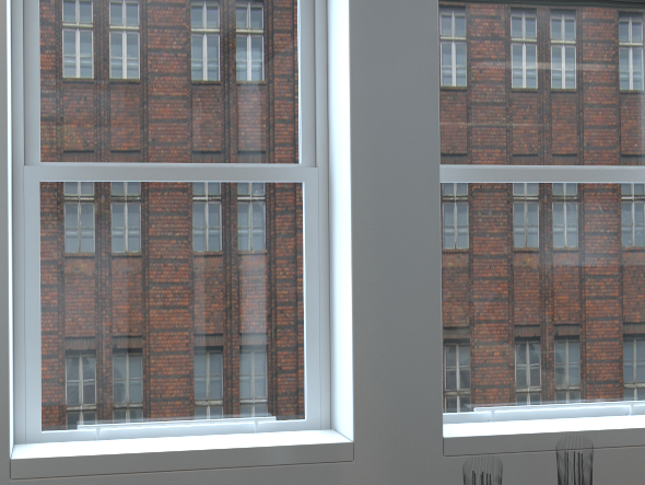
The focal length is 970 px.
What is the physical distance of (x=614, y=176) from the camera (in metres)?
4.77

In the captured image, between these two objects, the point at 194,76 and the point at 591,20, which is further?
the point at 591,20

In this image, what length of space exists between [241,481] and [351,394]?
58 cm

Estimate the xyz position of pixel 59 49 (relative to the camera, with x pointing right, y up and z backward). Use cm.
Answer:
(-114, 83, -411)

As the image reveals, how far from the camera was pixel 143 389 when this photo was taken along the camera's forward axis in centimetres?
417

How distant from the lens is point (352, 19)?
13.4 feet

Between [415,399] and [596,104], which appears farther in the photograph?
[596,104]

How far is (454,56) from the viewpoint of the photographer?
4.60 metres

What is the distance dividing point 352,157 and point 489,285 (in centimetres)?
100

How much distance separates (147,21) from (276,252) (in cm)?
117

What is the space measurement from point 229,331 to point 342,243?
2.09 ft

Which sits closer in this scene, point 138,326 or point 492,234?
point 138,326

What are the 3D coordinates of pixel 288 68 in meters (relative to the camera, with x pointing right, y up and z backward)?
(-0.16, 0.79, -4.38)

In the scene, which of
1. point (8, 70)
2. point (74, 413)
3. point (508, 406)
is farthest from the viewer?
point (508, 406)

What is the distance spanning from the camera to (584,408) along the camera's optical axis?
4.72 metres

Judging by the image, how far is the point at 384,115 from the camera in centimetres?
411

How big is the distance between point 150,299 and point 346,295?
33.4 inches

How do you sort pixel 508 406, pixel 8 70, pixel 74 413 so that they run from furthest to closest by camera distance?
pixel 508 406 > pixel 74 413 > pixel 8 70

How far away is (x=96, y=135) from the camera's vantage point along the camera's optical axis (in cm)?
415

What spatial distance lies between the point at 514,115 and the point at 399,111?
2.63 ft

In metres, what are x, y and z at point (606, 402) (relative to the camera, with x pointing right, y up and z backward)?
(1.33, -0.75, -4.71)

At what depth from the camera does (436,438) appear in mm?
4168

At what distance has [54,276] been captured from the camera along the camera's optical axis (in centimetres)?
407
